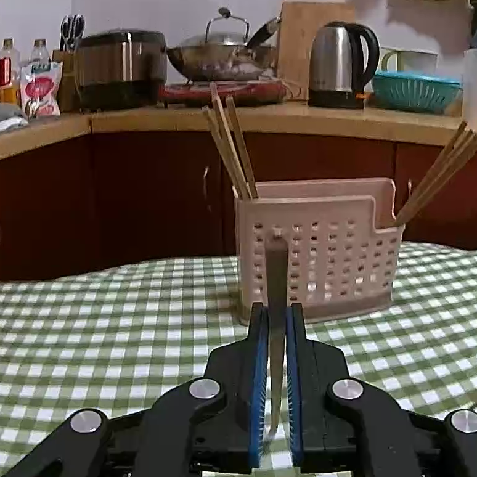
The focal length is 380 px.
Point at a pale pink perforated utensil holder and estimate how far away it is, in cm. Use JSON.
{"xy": [344, 244], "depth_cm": 39.0}
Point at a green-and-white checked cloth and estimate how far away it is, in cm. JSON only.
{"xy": [450, 328], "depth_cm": 39.8}
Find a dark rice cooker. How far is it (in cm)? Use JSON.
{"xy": [121, 66], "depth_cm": 92.2}
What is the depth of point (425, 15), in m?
1.09
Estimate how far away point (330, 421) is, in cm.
6.7
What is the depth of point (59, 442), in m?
0.05
